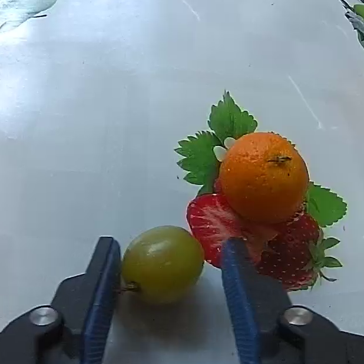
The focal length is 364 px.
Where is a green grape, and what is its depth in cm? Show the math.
Pixel: (163, 264)
Edge pixels: (140, 297), (185, 229)
Size in pixels = √((185 - 140)² + (297 - 229)²) = 82 px
True size ≈ 2.6 cm
Depth = focal length · true size / size in pixels = 364 · 2.6 / 82 = 11.5 cm
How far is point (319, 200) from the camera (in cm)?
15.5
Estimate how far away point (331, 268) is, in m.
0.137
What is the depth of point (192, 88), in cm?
17.7
